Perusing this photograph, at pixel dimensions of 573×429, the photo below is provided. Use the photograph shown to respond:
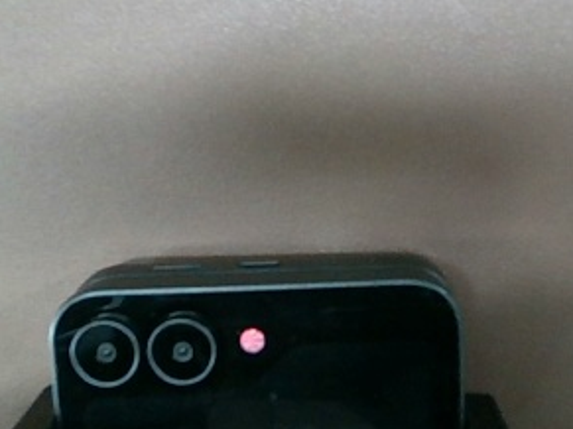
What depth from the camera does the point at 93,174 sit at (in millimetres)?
152

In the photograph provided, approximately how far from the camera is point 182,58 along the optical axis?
0.144m

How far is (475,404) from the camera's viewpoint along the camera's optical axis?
0.146 meters

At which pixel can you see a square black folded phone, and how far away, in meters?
(254, 420), 0.140 meters

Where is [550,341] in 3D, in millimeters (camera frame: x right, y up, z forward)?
(51, -24, 148)

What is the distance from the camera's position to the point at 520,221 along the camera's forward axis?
5.62 inches

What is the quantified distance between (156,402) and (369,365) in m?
0.038

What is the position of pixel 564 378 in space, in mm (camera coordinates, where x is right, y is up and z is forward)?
(54, -32, 149)

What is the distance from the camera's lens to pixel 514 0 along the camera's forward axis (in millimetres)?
133

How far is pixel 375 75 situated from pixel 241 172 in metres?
0.032

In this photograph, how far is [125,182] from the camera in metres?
0.152

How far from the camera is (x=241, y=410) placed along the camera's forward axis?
140mm

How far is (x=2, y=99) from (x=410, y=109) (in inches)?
3.13

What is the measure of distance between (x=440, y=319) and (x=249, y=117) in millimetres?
51

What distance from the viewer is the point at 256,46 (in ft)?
0.464
